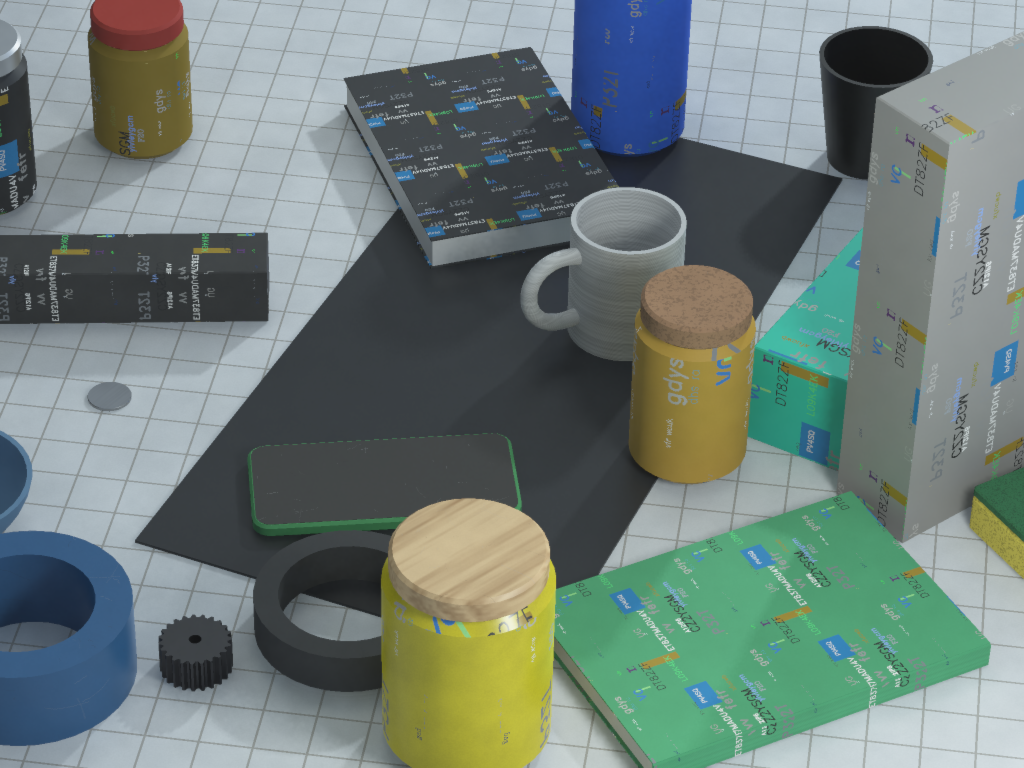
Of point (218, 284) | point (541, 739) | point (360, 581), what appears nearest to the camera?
point (541, 739)

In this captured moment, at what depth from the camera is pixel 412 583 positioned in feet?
5.482

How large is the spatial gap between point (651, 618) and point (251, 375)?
32.2 centimetres

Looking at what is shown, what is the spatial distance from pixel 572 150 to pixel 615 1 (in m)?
0.102

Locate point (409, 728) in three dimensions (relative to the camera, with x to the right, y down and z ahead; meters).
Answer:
(-0.052, 0.175, 1.724)

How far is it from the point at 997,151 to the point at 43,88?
74.1cm

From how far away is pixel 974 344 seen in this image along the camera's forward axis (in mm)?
1836

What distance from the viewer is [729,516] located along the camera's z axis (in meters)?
1.909

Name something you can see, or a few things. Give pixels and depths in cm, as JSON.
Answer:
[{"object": "jar", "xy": [467, 637], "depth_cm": 167.0}]

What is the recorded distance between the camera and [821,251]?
6.924 feet

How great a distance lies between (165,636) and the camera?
179.3 centimetres

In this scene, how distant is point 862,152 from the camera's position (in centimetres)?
215.7

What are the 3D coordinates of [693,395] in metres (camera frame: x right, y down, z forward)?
(0.100, 0.006, 1.880)

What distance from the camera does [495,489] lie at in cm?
190.8

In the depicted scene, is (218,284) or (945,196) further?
(218,284)

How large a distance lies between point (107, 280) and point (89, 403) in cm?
8.4

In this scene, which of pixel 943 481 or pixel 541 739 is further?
pixel 943 481

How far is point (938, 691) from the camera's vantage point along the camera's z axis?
1.800 m
